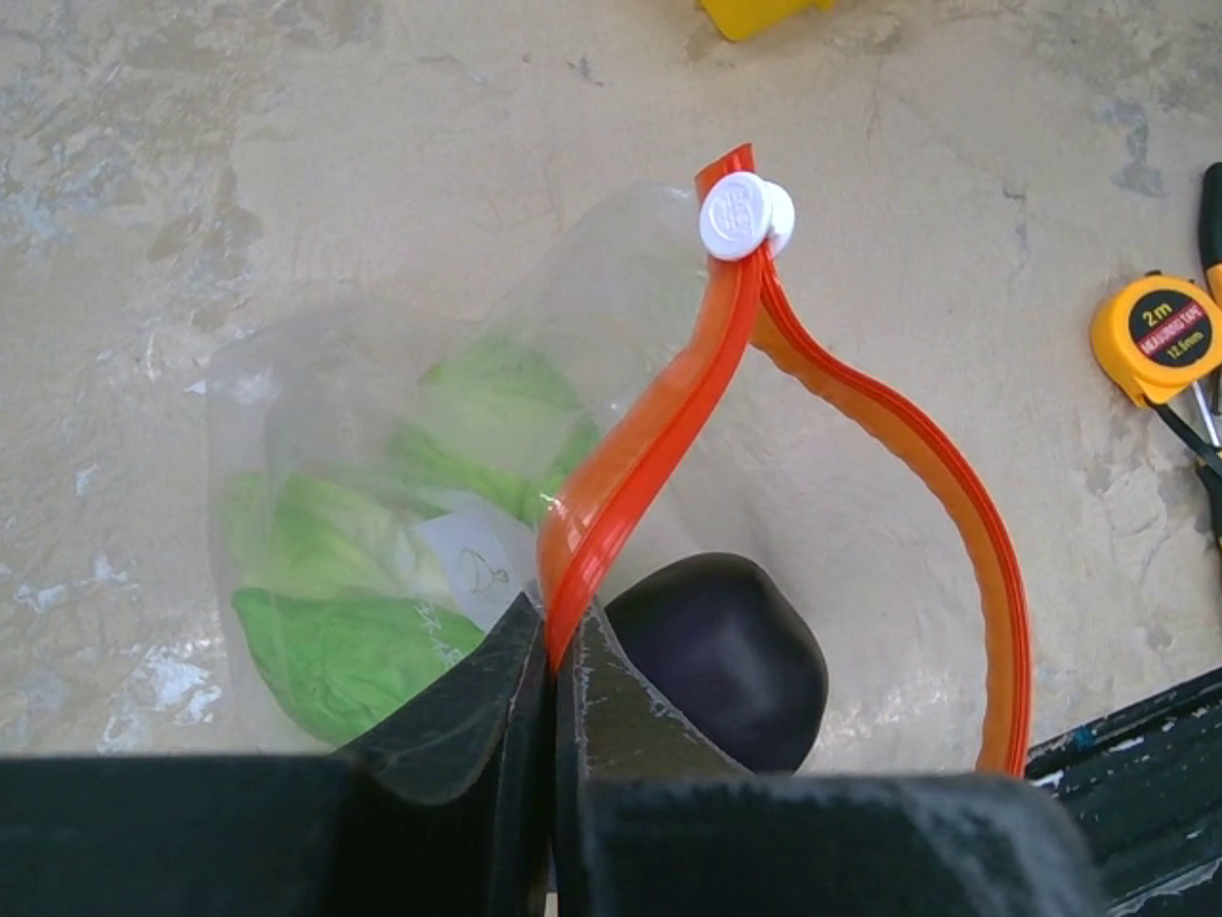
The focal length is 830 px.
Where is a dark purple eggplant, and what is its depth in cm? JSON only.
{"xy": [715, 635], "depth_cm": 24.6}
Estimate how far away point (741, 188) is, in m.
0.139
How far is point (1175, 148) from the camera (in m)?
0.444
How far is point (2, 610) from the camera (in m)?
0.320
